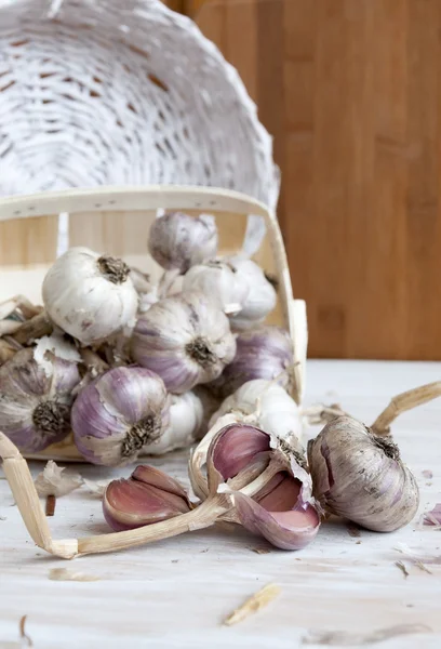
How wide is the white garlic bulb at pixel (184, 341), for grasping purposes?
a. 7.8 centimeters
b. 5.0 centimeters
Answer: b
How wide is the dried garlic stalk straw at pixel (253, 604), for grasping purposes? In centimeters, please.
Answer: 0.6 centimeters
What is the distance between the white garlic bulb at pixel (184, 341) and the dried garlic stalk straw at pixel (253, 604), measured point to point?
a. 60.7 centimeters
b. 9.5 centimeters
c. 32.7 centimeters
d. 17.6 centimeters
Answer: d
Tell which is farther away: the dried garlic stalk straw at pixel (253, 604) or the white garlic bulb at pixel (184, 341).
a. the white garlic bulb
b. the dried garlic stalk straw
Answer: a
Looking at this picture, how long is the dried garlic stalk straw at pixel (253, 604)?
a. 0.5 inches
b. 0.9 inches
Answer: b
